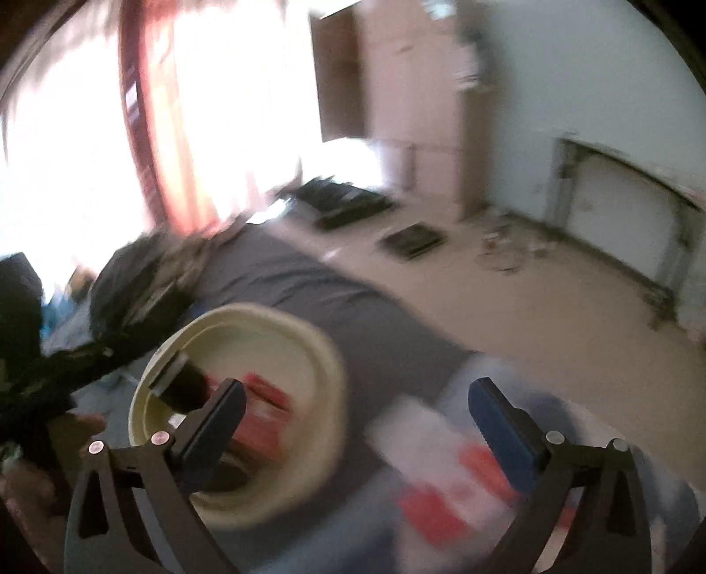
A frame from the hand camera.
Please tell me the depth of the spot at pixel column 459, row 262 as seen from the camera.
1.39 metres
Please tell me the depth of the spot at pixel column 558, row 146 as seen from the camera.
1.22 metres
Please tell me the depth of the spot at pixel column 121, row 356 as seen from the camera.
0.38 metres
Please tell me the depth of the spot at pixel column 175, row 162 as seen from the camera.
1.38 metres
